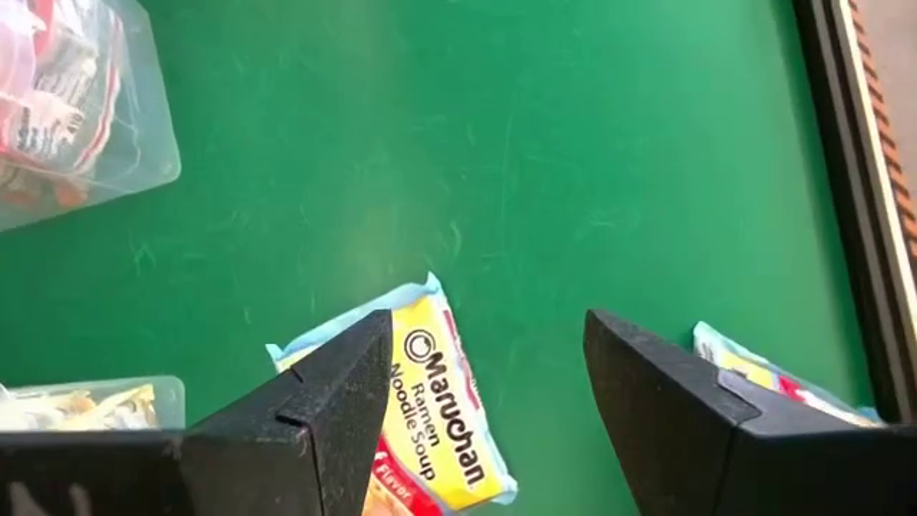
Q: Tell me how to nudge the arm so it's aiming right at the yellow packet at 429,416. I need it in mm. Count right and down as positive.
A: [-26, 128]
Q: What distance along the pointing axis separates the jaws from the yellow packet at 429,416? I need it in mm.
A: 128
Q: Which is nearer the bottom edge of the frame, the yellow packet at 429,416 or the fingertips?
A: the yellow packet at 429,416
